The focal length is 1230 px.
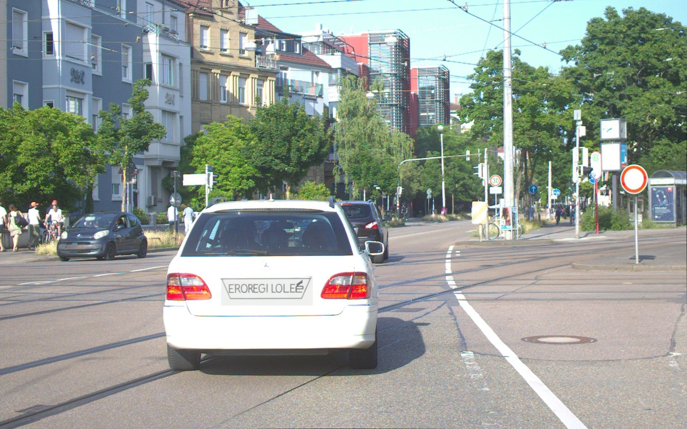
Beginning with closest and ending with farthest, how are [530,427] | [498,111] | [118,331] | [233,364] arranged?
[530,427] → [233,364] → [118,331] → [498,111]

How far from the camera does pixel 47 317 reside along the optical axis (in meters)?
16.1

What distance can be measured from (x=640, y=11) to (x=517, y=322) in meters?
64.5

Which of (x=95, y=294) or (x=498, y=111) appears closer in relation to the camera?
(x=95, y=294)

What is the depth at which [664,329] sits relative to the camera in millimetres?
13979

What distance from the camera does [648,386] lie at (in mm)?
9840

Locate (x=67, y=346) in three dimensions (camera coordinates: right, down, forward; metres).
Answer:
(-2.83, 1.40, 12.66)

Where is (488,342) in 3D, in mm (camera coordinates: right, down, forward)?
(1551, 1383, 12865)

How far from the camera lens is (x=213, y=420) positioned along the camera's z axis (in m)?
8.35

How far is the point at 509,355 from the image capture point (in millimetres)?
11706

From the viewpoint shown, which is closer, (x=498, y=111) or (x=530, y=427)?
(x=530, y=427)

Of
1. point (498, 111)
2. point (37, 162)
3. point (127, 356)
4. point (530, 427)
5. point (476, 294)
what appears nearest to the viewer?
point (530, 427)

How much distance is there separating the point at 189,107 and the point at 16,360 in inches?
2493

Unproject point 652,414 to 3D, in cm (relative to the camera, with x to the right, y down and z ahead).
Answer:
(217, 142, 853)

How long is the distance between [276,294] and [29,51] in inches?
1941

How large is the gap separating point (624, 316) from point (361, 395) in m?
6.97

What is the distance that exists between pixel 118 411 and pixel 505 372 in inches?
140

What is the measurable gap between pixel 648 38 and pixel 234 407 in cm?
7005

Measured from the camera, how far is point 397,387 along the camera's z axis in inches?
377

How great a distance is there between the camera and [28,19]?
186 ft

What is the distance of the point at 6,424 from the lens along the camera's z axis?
8.30m

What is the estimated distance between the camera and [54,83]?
58.6 metres

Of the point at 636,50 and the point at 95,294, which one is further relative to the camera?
the point at 636,50
